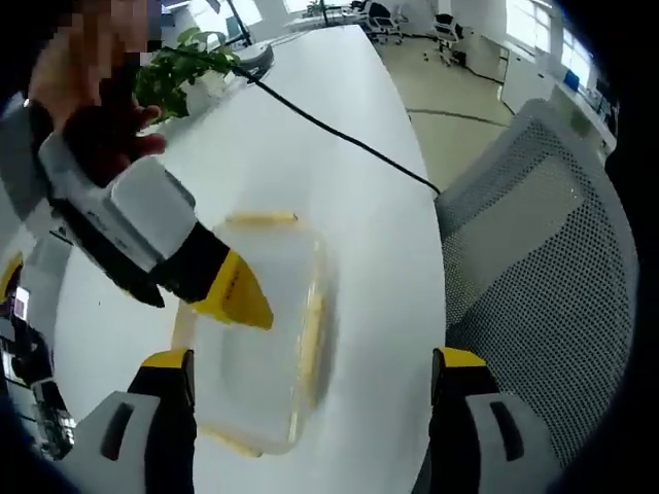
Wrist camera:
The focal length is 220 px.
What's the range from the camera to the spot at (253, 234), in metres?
0.252m.
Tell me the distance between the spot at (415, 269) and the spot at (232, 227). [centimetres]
22.3cm.
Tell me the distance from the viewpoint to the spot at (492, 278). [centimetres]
16.0cm.
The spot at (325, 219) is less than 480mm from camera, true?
Yes.
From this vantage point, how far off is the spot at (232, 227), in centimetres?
26.4cm.
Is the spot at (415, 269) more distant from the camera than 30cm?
No.
